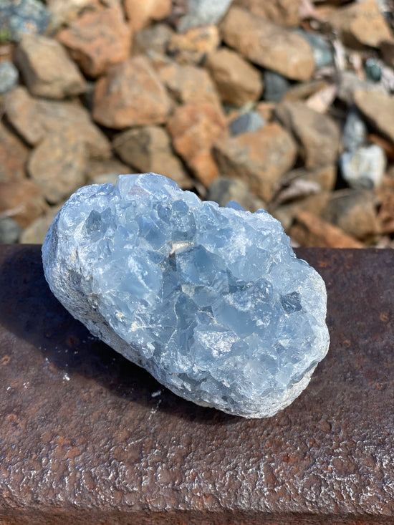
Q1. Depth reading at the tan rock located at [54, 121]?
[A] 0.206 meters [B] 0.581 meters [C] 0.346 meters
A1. C

